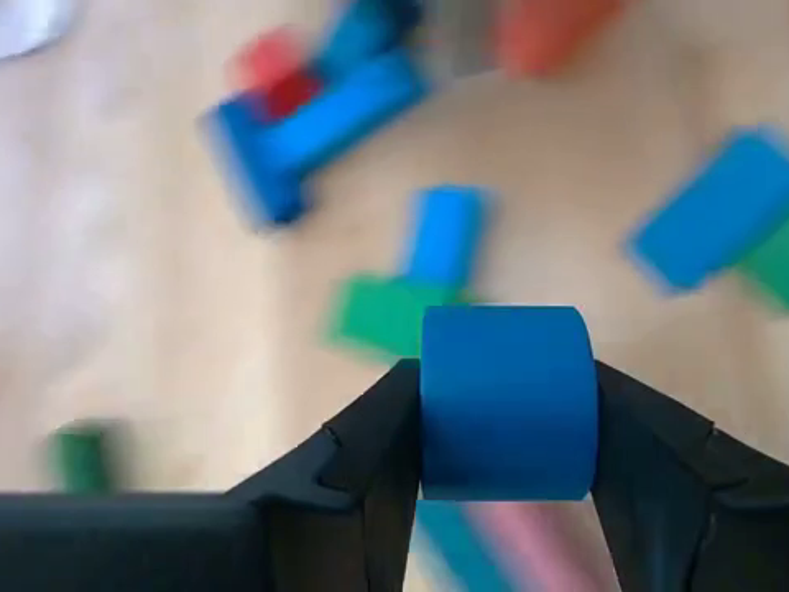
Q1. Right or left: which way would the small blue block at pixel column 729, row 208 need to move to be horizontally centred in the frame?
A1. Left.

Q2. Estimate the width of the small blue block at pixel column 729, row 208: is it above 8cm? True or false?
A2. False.

